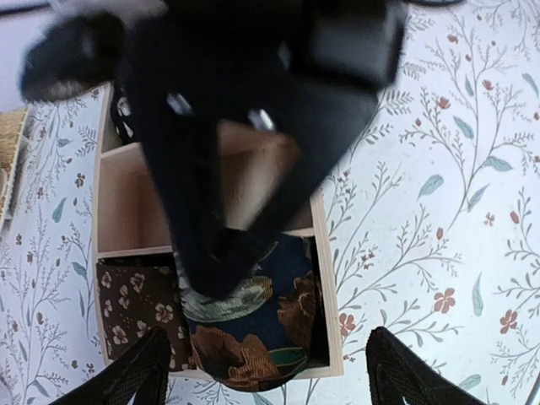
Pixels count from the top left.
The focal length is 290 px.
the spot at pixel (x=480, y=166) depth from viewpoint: 7.1 in
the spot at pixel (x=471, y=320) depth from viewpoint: 6.2 in
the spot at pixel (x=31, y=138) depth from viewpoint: 12.1 in
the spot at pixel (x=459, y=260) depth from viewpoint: 6.7 in
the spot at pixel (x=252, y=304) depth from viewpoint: 4.6 in
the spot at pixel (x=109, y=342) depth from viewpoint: 5.7 in
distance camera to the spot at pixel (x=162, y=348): 3.5 in
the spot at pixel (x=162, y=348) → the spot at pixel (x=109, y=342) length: 3.5 in
